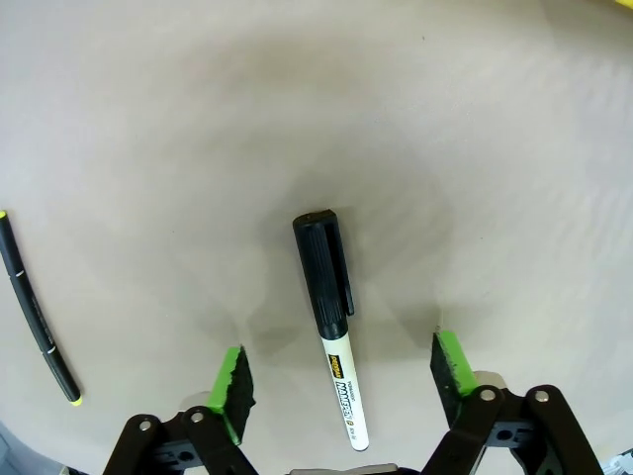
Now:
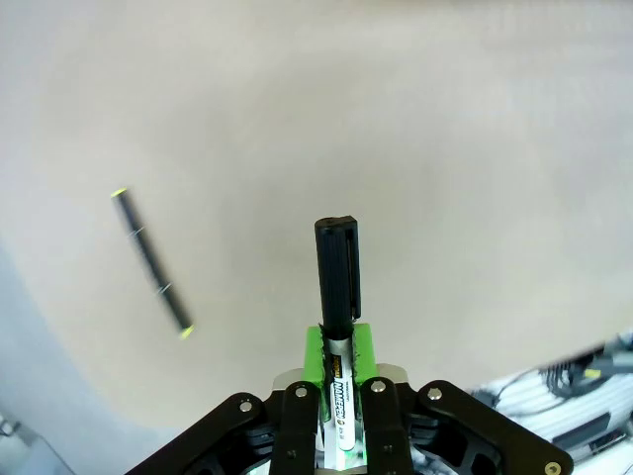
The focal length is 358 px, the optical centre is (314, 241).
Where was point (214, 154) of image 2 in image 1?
[113, 200]
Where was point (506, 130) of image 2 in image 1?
[569, 261]
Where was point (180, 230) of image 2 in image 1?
[67, 288]
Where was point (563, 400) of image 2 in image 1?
out of view
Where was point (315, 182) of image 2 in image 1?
[261, 281]
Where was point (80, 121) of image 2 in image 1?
out of view
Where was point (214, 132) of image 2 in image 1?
[116, 165]
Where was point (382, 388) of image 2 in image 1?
on the gripper
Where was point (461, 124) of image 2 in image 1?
[515, 242]
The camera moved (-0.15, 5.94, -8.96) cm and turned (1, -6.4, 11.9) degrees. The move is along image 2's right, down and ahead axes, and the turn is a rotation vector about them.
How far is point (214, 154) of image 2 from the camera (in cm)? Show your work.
Match in image 1: (113, 200)
Lens distortion: too large to triangulate
Estimated depth ≈ 22.9 cm
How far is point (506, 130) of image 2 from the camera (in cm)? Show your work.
Match in image 1: (569, 261)
Lens distortion: too large to triangulate
Estimated depth ≈ 20.6 cm
